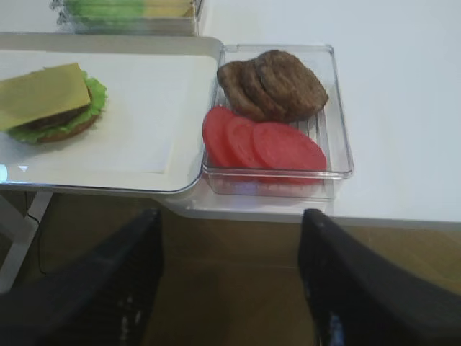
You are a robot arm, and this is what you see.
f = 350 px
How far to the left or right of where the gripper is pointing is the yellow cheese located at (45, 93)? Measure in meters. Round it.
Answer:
0.20 meters to the left
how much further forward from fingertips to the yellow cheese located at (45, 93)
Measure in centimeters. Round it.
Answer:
28 centimeters
